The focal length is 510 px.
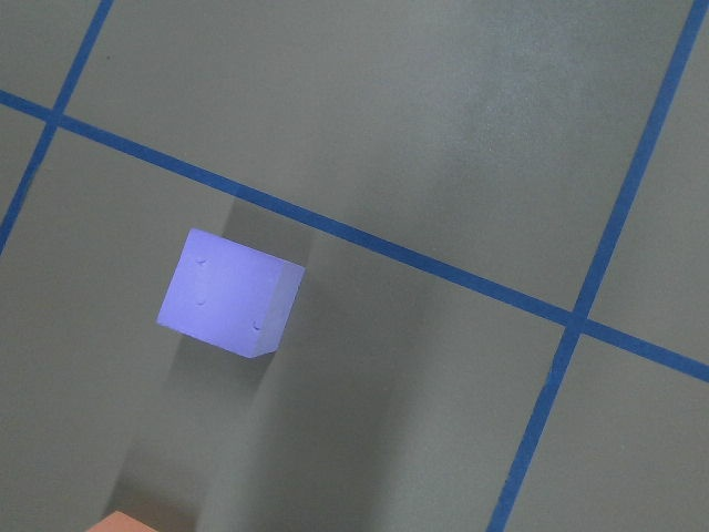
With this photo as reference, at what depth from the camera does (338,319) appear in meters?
0.350

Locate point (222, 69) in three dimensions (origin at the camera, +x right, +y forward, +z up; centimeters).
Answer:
(-9.7, 37.4, 14.3)

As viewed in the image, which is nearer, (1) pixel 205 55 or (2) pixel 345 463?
(2) pixel 345 463

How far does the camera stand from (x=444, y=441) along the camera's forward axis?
0.336m

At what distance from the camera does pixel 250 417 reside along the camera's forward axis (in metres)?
0.351

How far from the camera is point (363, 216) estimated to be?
354 millimetres

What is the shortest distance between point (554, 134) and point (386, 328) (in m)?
0.174

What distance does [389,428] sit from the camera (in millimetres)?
341

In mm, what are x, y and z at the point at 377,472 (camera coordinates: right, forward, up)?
(15, 339, -139)

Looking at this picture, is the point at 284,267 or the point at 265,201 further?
the point at 265,201

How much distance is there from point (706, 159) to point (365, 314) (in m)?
0.246

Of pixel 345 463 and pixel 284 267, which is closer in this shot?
pixel 284 267

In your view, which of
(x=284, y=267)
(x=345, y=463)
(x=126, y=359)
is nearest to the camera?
(x=284, y=267)

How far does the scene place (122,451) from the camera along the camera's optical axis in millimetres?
359

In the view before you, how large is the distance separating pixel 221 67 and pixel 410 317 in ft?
0.748

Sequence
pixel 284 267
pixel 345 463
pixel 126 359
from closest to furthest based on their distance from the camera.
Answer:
pixel 284 267, pixel 345 463, pixel 126 359

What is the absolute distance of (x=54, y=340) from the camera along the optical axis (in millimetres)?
371

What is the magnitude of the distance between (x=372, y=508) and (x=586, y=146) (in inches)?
11.01

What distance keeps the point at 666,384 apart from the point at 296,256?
0.837 ft

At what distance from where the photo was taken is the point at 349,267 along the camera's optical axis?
35.3 cm

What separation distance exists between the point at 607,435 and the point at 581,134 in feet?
0.647

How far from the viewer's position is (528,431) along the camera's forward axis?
0.331 meters

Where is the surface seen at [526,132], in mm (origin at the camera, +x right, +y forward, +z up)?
(117, 347, 89)
